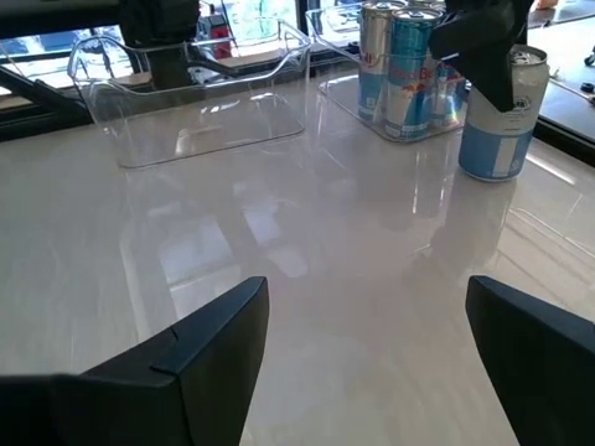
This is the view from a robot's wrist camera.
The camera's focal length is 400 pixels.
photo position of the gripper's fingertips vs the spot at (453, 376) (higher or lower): higher
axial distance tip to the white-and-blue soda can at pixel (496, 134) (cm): 29.6
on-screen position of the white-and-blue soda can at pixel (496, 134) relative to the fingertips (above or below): above
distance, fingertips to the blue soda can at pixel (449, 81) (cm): 42.6
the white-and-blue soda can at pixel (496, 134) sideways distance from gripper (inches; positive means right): +5.7
